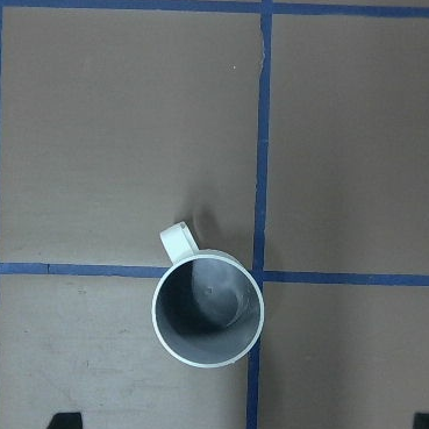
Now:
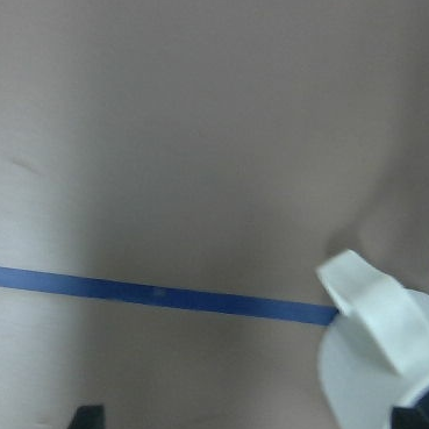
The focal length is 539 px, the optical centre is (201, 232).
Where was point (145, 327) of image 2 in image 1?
[365, 297]
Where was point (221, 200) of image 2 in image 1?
[401, 223]
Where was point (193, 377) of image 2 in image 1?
[394, 323]
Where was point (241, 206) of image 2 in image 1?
[411, 225]
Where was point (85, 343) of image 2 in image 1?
[333, 309]
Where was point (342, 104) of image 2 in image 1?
out of view
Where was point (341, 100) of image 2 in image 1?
out of view
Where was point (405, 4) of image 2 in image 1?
out of view
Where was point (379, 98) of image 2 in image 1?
out of view
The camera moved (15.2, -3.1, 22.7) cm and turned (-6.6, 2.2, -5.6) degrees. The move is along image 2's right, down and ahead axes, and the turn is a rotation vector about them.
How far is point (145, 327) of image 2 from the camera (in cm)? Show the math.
Same point in image 1: (365, 297)
Lens distortion: small
With the camera's turn undone = (365, 297) rotated by (6.6, -2.2, 5.6) degrees = (337, 249)
Disparity in x = 337 - 145 = 192 px
Pixels from centre = 337 - 201 = 136 px
Depth = (focal length · move right - pixels from centre · move ahead) / disparity = (539 · 15.2 - 136 · 22.7) / 192 = (8192.8 - 3087.2) / 192 = 5105.6 / 192 = 26.6 cm
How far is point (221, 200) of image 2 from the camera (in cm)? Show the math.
Same point in image 1: (401, 223)
Lens distortion: small
With the camera's turn undone = (401, 223) rotated by (6.6, -2.2, 5.6) degrees = (382, 180)
Disparity in x = 382 - 221 = 161 px
Pixels from centre = 382 - 201 = 181 px
Depth = (focal length · move right - pixels from centre · move ahead) / disparity = (539 · 15.2 - 181 · 22.7) / 161 = (8192.8 - 4108.7) / 161 = 4084.1 / 161 = 25.4 cm
